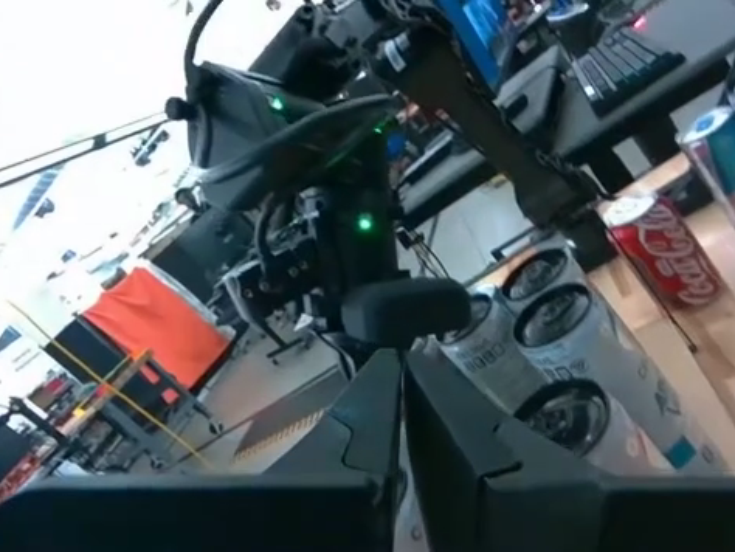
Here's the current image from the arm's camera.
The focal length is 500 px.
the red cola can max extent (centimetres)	12.7
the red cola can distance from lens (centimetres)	47.4
